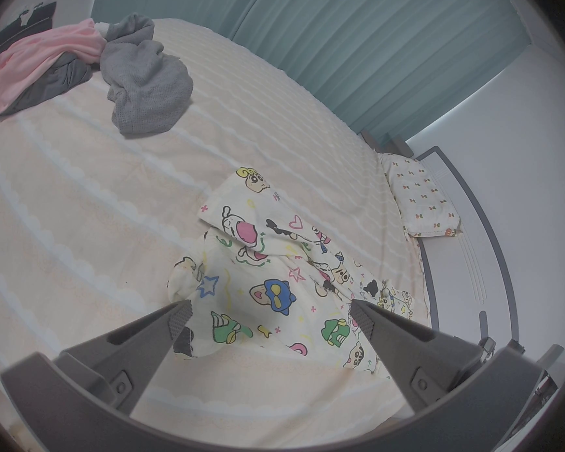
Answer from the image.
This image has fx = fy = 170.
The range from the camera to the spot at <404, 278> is 508 millimetres.
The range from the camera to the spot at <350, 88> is 1032 millimetres.
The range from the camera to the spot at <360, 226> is 428 millimetres.
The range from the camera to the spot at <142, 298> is 119 millimetres.
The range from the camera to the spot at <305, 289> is 205 millimetres.
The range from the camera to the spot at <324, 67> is 924 millimetres.
